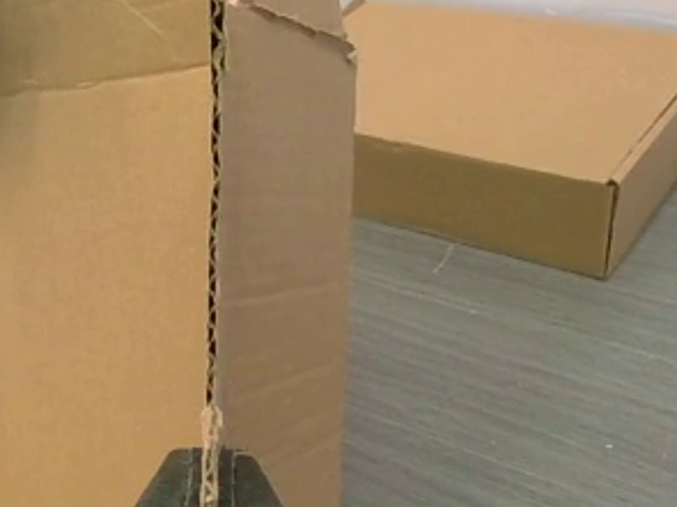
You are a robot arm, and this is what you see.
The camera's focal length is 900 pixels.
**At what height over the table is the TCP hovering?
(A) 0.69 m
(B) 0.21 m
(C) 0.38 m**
B

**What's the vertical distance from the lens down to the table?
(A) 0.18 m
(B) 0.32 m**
B

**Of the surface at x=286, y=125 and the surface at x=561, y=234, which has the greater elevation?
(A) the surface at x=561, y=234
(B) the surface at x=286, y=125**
B

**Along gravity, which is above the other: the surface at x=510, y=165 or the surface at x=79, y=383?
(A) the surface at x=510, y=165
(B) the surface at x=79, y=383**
B

